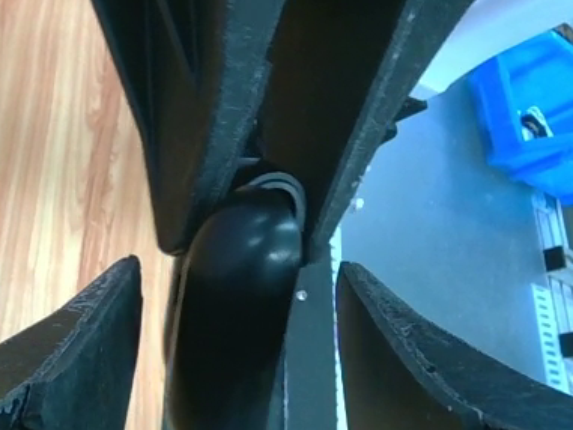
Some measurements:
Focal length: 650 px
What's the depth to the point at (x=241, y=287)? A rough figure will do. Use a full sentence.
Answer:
The point at (x=241, y=287) has a depth from the camera of 131 mm.
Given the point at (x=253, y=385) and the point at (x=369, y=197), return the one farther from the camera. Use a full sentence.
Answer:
Comparing the point at (x=253, y=385) with the point at (x=369, y=197), the object at greater depth is the point at (x=369, y=197).
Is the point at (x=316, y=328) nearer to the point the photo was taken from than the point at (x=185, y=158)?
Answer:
No.
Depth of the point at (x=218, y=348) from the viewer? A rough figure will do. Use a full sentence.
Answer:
From where the picture was taken, the point at (x=218, y=348) is about 131 mm away.
